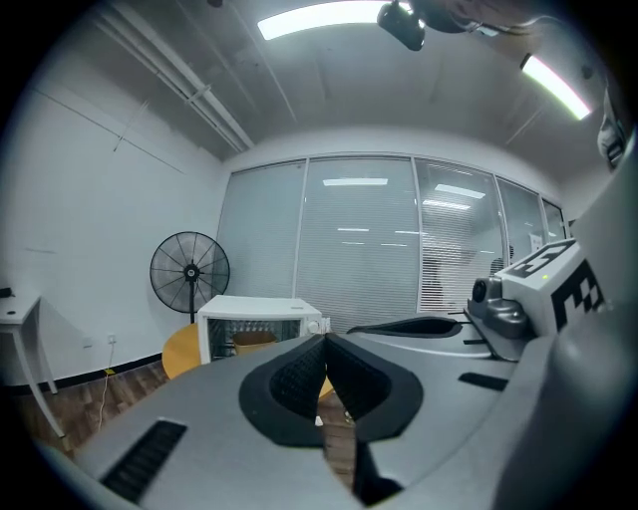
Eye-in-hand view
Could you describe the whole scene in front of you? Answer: My grey gripper with black fingertips fills the lower part of the view, with a black-and-white marker block on the right. Beyond it are a white box-like object with an open or see-through front, a round black fan, part of a white table on the left and a wooden-looking floor. Glass panels with blinds line the back of the room, and long lights shine from the ceiling.
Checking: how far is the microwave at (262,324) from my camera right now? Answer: approximately 2.2 ft
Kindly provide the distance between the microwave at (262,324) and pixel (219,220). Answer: approximately 5.2 ft
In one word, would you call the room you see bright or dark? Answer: Bright
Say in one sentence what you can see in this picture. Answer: A wide-angle view past a grey and black gripper shows a white-walled room with a black fan, a white box-shaped object and a row of glass panels with blinds.
